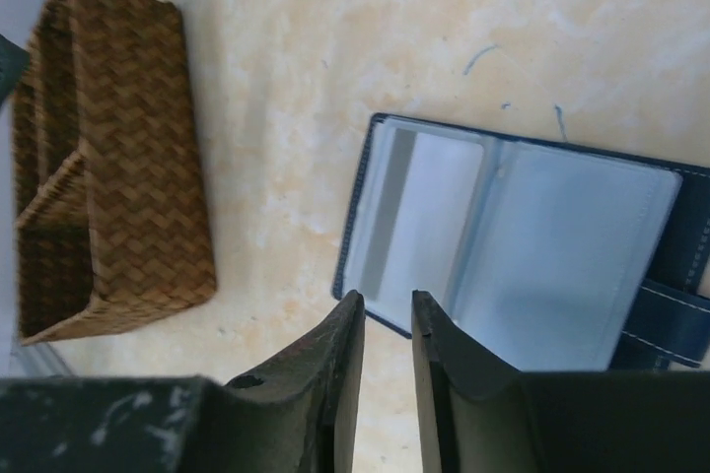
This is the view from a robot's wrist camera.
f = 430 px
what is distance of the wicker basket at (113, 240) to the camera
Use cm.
28.1 centimetres

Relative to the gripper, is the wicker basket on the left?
yes

